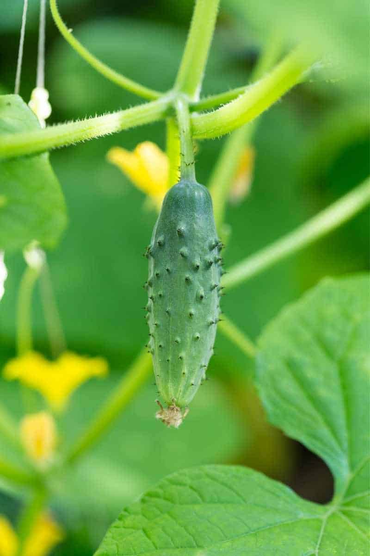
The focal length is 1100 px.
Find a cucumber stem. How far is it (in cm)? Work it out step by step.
Pixel: (185, 140)
Edges: (180, 96), (189, 179)
Size in pixels = sqrt((189 - 180)^2 + (179 - 96)^2) = 83 px
Actual size ≈ 2.6 cm
Distance = focal length * actual size / size in pixels = 1100 * 2.6 / 83 = 34.5 cm
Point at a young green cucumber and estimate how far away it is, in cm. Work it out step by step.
Pixel: (182, 296)
Edges: (176, 426), (189, 180)
Size in pixels = sqrt((189 - 176)^2 + (426 - 180)^2) = 246 px
Actual size ≈ 7.4 cm
Distance = focal length * actual size / size in pixels = 1100 * 7.4 / 246 = 33.1 cm
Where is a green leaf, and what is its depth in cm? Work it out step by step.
Pixel: (322, 374)
Edges: (318, 285), (336, 491)
Size in pixels = sqrt((336 - 318)^2 + (491 - 285)^2) = 207 px
Actual size ≈ 8.1 cm
Distance = focal length * actual size / size in pixels = 1100 * 8.1 / 207 = 43.0 cm
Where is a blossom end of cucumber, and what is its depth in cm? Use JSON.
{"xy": [171, 414], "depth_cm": 33.2}
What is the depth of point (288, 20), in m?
0.246
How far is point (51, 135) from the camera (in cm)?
33.6
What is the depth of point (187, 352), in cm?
32.9
